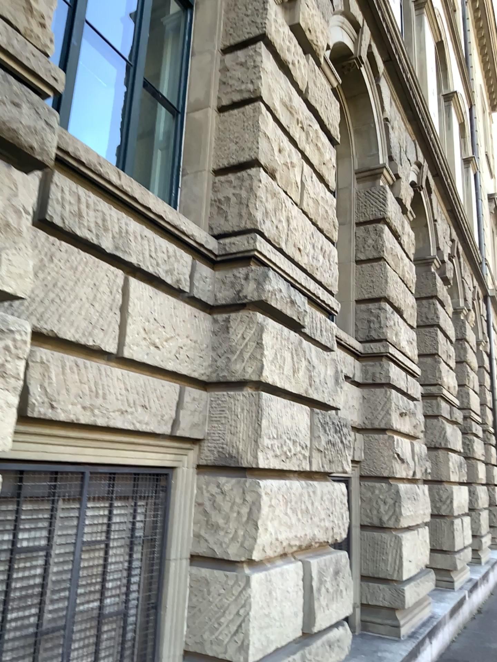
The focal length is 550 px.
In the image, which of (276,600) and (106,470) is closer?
(106,470)

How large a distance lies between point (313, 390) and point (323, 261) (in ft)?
3.91

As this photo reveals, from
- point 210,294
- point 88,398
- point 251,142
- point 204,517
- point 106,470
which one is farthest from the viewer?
point 251,142

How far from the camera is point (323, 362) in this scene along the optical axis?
432 centimetres

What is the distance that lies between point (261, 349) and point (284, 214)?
1.16 meters

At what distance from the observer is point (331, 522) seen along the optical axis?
4035 millimetres

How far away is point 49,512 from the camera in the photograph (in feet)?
8.57

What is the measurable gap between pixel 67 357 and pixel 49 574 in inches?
41.4

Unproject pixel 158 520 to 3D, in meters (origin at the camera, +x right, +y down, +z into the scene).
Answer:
(-0.51, 1.12, 3.16)

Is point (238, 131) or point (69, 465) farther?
point (238, 131)

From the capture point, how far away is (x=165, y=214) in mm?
3199

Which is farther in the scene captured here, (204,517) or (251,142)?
(251,142)

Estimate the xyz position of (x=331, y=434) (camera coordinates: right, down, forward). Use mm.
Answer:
(639, 843, 4195)

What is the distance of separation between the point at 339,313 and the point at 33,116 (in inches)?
134

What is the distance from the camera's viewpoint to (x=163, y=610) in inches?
121

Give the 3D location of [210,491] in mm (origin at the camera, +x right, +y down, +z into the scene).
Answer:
(-220, 974, 3201)

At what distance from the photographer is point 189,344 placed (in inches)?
131

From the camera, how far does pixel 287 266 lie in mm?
3994

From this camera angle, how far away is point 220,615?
3.02 metres

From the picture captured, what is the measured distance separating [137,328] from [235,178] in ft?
4.68

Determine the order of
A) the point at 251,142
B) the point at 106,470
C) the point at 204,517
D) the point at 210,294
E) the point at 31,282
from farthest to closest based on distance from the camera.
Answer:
the point at 251,142
the point at 210,294
the point at 204,517
the point at 106,470
the point at 31,282

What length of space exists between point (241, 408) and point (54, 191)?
62.2 inches

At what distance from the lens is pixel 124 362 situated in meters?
2.84
